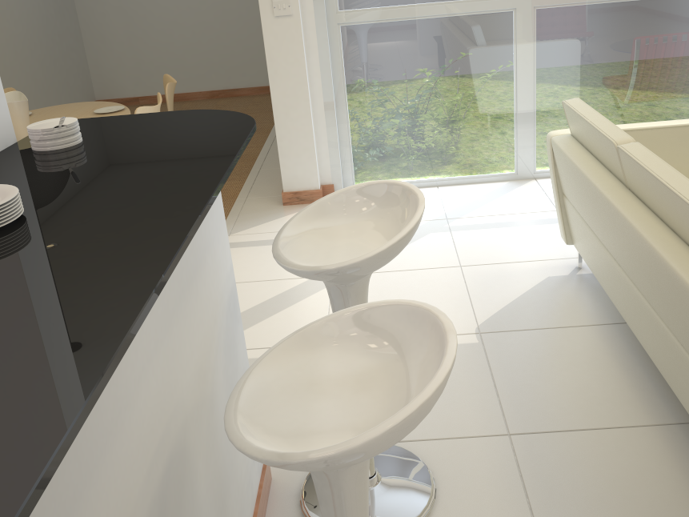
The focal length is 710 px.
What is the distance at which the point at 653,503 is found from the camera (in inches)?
87.3

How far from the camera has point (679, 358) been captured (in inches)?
87.6

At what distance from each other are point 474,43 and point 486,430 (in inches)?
115

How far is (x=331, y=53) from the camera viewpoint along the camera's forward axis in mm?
4687

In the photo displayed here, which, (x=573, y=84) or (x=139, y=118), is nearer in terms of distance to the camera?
(x=139, y=118)

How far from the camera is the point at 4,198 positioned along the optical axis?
147 centimetres

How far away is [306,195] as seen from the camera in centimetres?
495

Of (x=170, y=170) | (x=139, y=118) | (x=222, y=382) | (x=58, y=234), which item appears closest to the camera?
(x=58, y=234)

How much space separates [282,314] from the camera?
3.54 m

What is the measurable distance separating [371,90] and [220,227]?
3.02 m

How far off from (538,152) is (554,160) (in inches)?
63.0

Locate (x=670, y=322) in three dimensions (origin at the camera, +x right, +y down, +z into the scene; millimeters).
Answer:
(1022, 199, 2221)

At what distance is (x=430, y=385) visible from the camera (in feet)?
3.86

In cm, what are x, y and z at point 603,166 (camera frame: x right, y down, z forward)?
(107, -38, 287)

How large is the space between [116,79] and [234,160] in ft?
25.6

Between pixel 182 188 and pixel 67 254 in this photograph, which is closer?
pixel 67 254

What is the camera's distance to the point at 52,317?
1.06m

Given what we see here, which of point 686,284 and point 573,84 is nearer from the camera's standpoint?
point 686,284

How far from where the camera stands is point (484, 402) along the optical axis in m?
2.75

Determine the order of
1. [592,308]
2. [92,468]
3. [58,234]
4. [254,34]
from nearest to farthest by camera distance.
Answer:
[92,468] < [58,234] < [592,308] < [254,34]

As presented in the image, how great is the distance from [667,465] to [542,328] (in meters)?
0.93

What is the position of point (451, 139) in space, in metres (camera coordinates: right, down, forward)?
(0.75, -0.84, 4.92)

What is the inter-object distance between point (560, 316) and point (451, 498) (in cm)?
125
